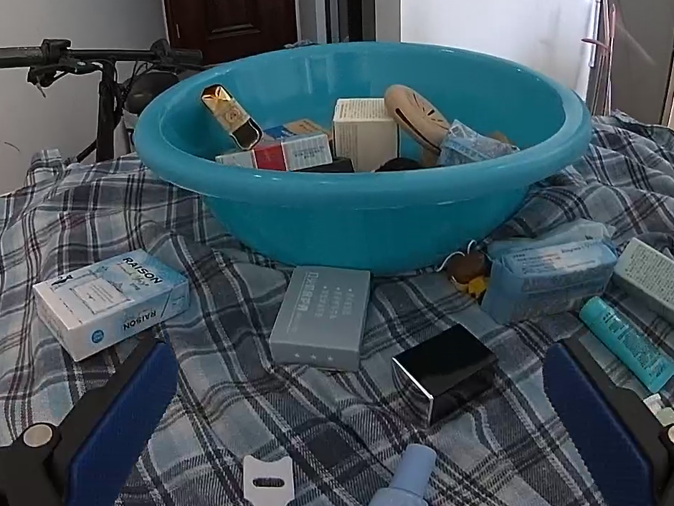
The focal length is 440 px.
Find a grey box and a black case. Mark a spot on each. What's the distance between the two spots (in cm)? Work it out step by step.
Grey box: at (320, 317), depth ≈ 23.2 cm
Black case: at (445, 371), depth ≈ 18.8 cm
Difference across the image ≈ 6.2 cm
Depth difference = 23.2 - 18.8 = 4.4 cm
Total distance = sqrt(difference across the image^2 + depth difference^2) = sqrt(6.2^2 + 4.4^2) = 7.6 cm
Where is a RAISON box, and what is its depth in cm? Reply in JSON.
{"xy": [112, 306], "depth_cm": 21.4}
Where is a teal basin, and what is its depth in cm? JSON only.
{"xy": [363, 224], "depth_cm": 23.4}
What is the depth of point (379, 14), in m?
1.670
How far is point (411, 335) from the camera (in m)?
0.245
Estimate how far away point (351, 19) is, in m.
2.440
